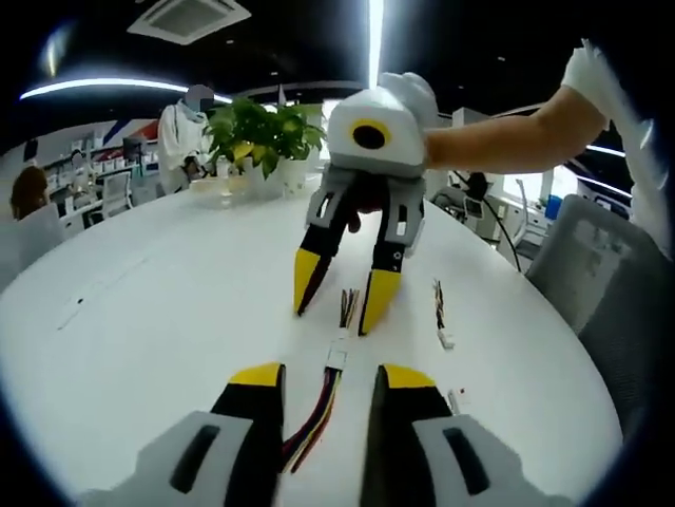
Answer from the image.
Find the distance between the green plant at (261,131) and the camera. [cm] 48.3 centimetres.
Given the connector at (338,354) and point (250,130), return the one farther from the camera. Point (250,130).
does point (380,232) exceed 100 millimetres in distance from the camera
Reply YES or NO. YES.
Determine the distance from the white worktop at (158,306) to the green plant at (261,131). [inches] 19.8 inches.
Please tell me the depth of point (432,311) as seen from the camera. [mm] 183 millimetres.
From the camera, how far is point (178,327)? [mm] 140 millimetres.
